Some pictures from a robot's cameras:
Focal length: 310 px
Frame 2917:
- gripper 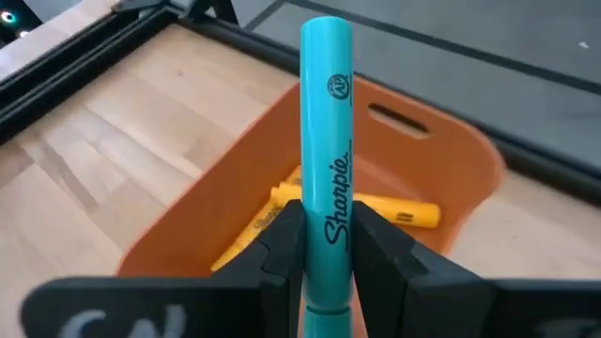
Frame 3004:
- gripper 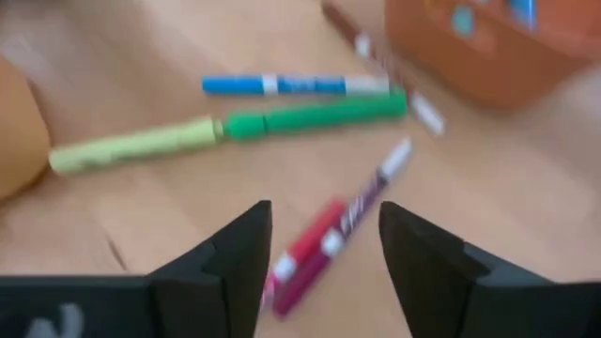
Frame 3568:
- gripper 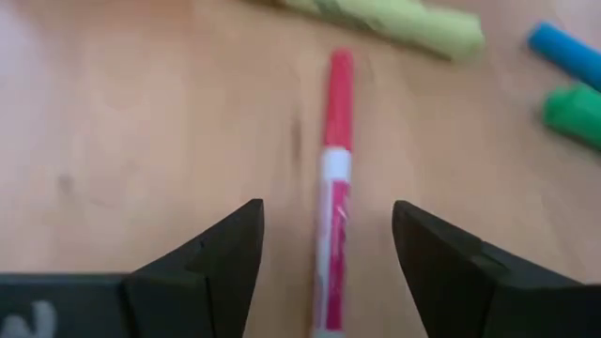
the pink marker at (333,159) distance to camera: 12.3 cm
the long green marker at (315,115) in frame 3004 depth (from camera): 21.5 cm
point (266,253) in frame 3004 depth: 9.0 cm
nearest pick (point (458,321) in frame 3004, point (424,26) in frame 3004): Point (458,321) in frame 3004
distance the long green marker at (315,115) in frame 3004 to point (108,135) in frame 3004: 15.7 cm
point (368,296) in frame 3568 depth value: 11.2 cm
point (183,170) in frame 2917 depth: 28.8 cm
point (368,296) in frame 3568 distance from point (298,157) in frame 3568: 6.0 cm
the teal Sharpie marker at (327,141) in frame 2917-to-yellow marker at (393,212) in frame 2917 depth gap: 12.7 cm
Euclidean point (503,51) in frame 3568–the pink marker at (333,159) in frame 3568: 10.9 cm
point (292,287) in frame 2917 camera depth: 6.3 cm
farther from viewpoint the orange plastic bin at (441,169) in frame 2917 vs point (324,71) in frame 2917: The orange plastic bin at (441,169) in frame 2917
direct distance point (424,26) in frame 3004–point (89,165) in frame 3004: 24.1 cm
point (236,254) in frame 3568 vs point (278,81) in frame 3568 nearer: Point (236,254) in frame 3568
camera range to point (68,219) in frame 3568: 11.3 cm
